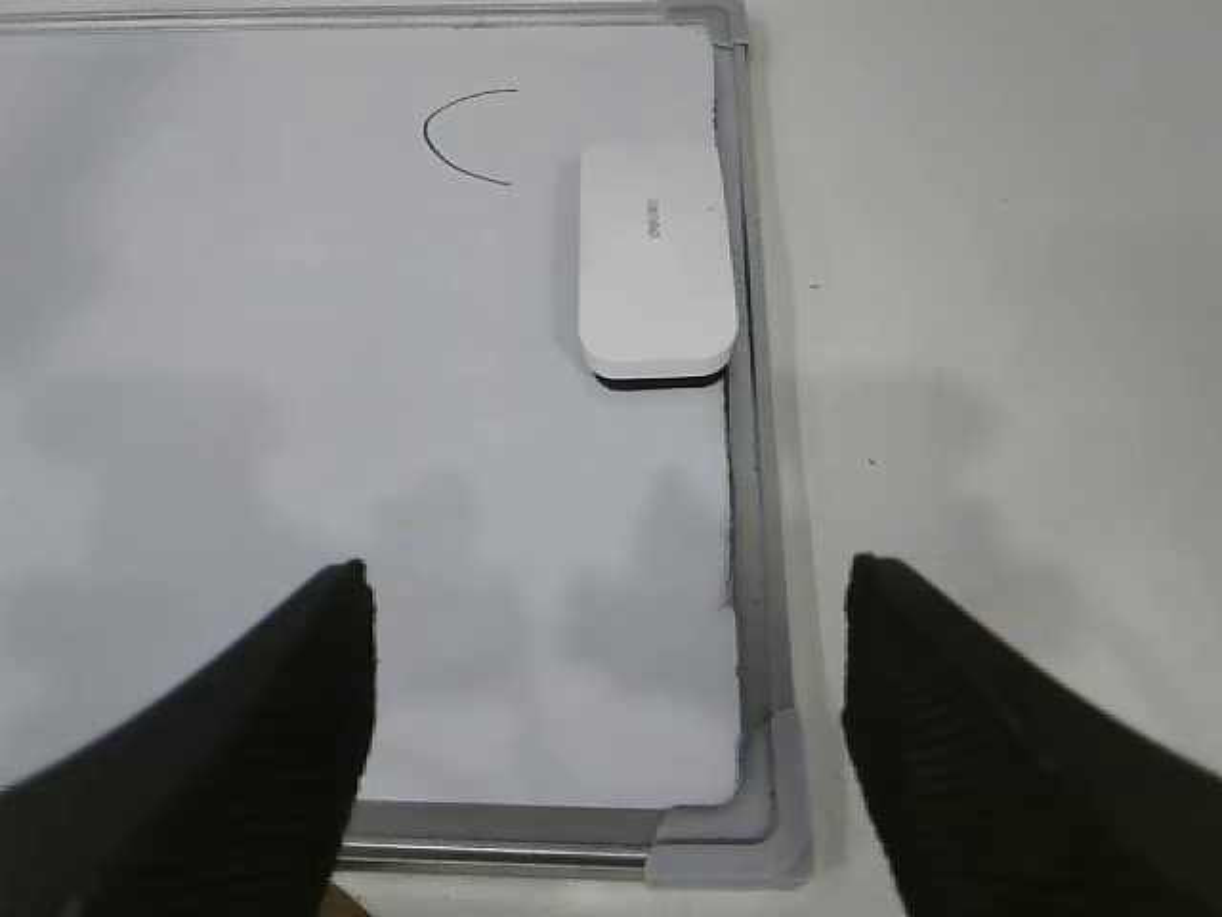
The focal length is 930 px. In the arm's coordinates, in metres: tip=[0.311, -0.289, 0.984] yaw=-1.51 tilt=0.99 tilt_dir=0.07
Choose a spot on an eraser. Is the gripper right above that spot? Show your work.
Eraser: pixel (659, 264)
Where the gripper would land: (608, 840)
Error right in the image ≈ 0.022 m
Error up in the image ≈ 0.203 m
Image right, in the arm's axes = (cos(yaw), sin(yaw)) = (cos(-1.51), sin(-1.51)) = (0.061, -0.998)
Image up, in the arm's axes = (-sin(yaw), cos(yaw)) = (0.998, 0.061)
Move = error right · image right + error up · image up = 0.022 · (0.061, -0.998) + 0.203 · (0.998, 0.061) = (0.204, -0.010) m
New position = tip + move = (0.311, -0.289) + (0.204, -0.010) = (0.515, -0.299) m
Distance to move = √(0.204² + (-0.010)²) = 0.204 m
Lined up (within 0.02 m)? 0.204 ≥ 0.02, so no
